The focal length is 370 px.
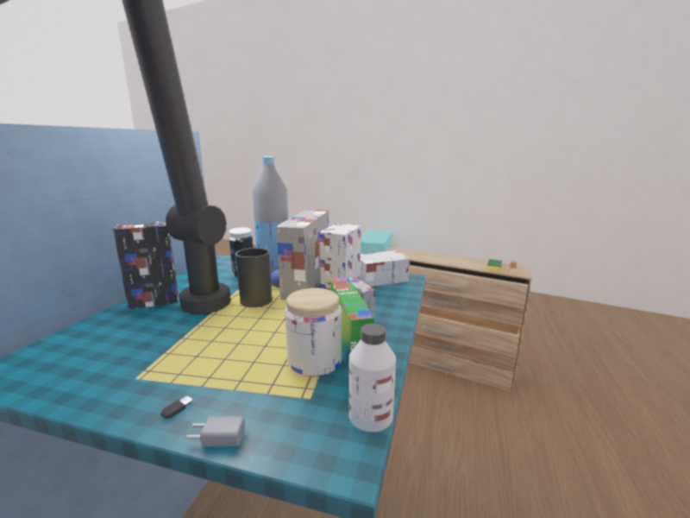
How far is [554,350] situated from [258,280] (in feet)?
6.464

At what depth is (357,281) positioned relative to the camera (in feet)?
2.458

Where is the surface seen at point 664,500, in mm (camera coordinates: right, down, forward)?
(1061, 801, 1220)

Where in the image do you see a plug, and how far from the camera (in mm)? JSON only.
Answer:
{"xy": [175, 407], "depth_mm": 488}

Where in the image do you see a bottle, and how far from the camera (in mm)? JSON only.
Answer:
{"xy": [269, 208], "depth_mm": 894}

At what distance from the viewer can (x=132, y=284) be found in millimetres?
780

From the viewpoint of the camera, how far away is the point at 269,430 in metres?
0.461

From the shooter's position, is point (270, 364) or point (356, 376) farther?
point (270, 364)

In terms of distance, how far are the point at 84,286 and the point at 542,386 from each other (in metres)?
1.905

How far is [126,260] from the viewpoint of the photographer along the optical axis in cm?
76.3

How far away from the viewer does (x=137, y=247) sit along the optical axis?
0.763 metres

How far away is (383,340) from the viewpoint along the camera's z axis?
442 millimetres

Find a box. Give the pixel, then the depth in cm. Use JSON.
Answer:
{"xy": [384, 268], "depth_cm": 92.0}

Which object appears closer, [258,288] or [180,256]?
[258,288]

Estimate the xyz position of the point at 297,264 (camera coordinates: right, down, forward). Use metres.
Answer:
(-0.105, 0.012, 0.808)

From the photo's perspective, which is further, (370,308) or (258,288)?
(258,288)

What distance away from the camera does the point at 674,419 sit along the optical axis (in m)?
1.580

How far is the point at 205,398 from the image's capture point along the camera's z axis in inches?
20.38

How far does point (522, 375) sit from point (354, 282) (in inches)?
60.50

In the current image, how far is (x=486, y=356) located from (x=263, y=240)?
131.2 cm
